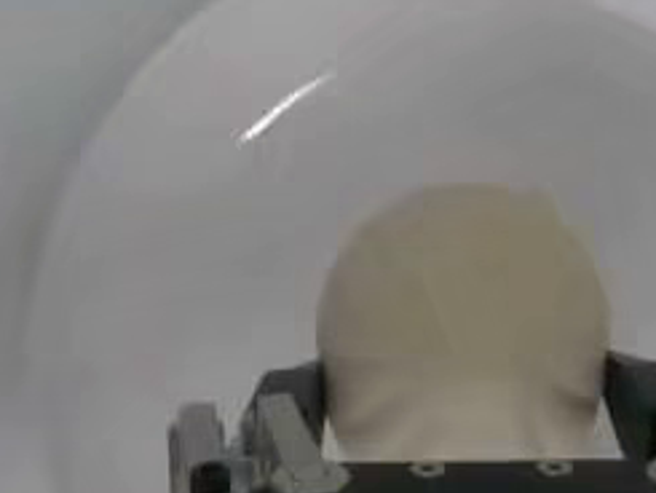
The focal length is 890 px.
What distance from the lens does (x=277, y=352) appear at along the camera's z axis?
33.4 centimetres

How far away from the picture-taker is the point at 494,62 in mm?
323

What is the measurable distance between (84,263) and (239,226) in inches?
2.17

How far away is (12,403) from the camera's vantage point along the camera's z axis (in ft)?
1.125

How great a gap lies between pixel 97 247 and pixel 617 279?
0.192 meters

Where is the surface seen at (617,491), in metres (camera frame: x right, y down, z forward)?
(0.051, 0.043, 0.154)

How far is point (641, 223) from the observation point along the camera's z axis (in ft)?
1.083

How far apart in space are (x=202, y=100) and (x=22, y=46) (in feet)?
0.246

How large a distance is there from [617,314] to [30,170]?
228mm

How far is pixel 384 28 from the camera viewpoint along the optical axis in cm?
31.9

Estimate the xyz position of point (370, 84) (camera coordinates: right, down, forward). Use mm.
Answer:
(17, -60, 325)

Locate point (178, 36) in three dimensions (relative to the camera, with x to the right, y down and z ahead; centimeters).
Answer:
(-5.6, -8.0, 33.8)

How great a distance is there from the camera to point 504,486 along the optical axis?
0.518 ft

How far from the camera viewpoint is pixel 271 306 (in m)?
0.334

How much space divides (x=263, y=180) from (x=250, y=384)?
7.5 cm

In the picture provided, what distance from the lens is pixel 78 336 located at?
326 mm

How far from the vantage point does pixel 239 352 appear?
0.335 metres

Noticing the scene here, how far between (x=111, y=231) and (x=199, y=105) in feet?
0.178
